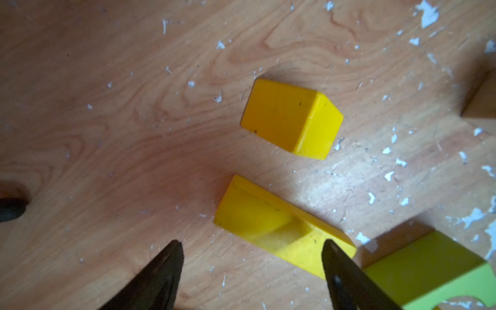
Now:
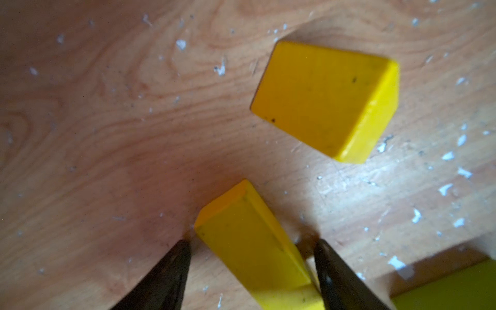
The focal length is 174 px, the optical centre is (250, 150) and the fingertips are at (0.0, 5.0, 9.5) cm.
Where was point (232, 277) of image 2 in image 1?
[233, 257]
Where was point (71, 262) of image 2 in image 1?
[105, 251]
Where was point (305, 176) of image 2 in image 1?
[284, 171]
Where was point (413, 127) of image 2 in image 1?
[357, 131]
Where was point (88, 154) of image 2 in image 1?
[124, 163]
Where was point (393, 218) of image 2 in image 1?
[353, 200]
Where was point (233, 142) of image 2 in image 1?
[229, 149]
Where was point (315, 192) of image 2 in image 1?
[292, 183]
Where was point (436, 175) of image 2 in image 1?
[381, 165]
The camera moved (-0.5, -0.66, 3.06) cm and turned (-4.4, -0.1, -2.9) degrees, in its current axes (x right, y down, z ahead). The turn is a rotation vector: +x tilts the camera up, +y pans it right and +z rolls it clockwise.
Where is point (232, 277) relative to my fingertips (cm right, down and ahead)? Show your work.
In image 1: (233, 257)
Lens distortion: small
Corrected for the turn = (233, 257) rotated by (4.4, 0.1, 2.9) degrees = (229, 238)
Disparity in y = 238 − 277 = -39 px
Pixels from centre = 238 − 150 = 88 px
Depth = (focal length × move down − pixels from centre × move ahead) / disparity = (174 × (-0.66) − 88 × 3.06) / (-39) = (-114.84 − 269.28) / (-39) = -384.12 / (-39) = 9.8 cm
Right of the camera ≈ -1.0 cm
Down from the camera ≈ 6.8 cm
Offset = (right, down, depth) − fingertips = (-1.0, 6.8, 9.8) − (0.0, 5.0, 9.5) = (-1.0, 1.8, 0.3) cm
Would closing now pinch that exact spot? maybe
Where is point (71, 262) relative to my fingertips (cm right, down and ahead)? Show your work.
In image 1: (105, 251)
Lens distortion: small
Corrected for the turn = (105, 251) rotated by (4.4, 0.1, 2.9) degrees = (107, 227)
Disparity in x = 107 − 71 = 36 px
Pixels from centre = 107 − 250 = -143 px
Depth = (focal length × move right − pixels from centre × move ahead) / disparity = (174 × (-0.5) − (-143) × 3.06) / 36 = (-87 − (-437.58)) / 36 = 350.58 / 36 = 9.7 cm
Right of the camera ≈ -10.0 cm
Down from the camera ≈ 5.9 cm
Offset = (right, down, depth) − fingertips = (-10.0, 5.9, 9.7) − (0.0, 5.0, 9.5) = (-10.0, 0.9, 0.2) cm
Would closing now pinch that exact spot? no
